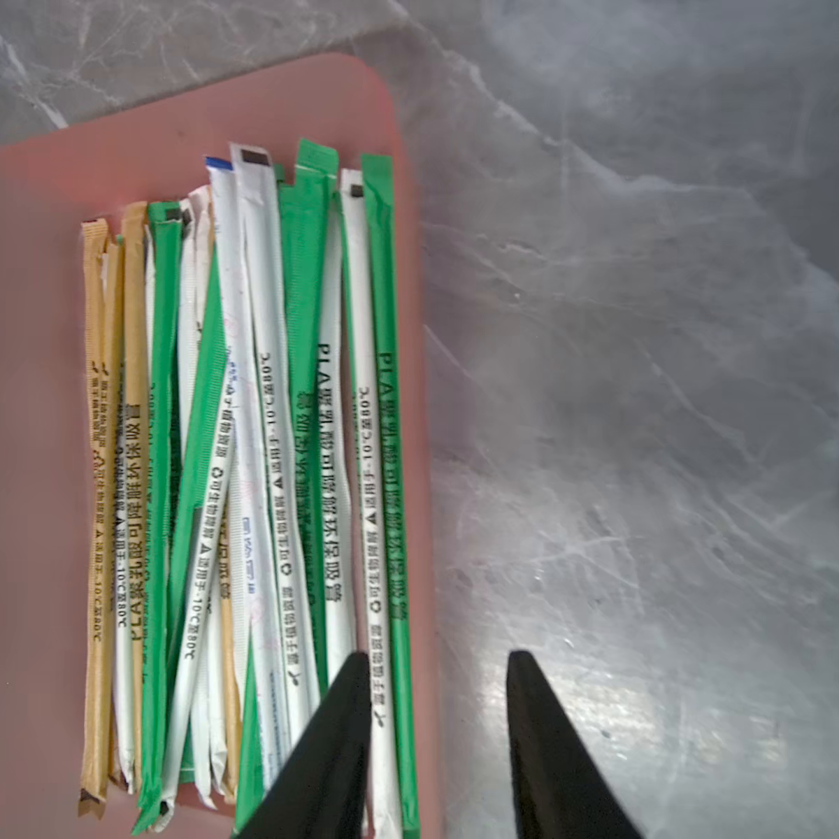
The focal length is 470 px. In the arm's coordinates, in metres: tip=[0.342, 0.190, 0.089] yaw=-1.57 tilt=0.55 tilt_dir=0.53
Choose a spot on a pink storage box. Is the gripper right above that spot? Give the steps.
Pink storage box: pixel (22, 362)
Going straight down, the gripper lands at: (505, 567)
Offset right in the image ≈ -0.206 m
Offset up in the image ≈ 0.070 m
Image right, in the arm's axes = (cos(yaw), sin(yaw)) = (cos(-1.57), sin(-1.57)) = (0.001, -1.000)
Image up, in the arm's axes = (-sin(yaw), cos(yaw)) = (1.000, 0.001)
Move = offset right * image right + offset up * image up = -0.206 * (0.001, -1.000) + 0.070 * (1.000, 0.001) = (0.070, 0.206) m
New position = tip + move = (0.342, 0.190) + (0.070, 0.206) = (0.412, 0.396) m
Length of the move = sqrt(0.070^2 + 0.206^2) = 0.218 m
Lined up (within 0.02 m)? 0.218 >= 0.02, so no
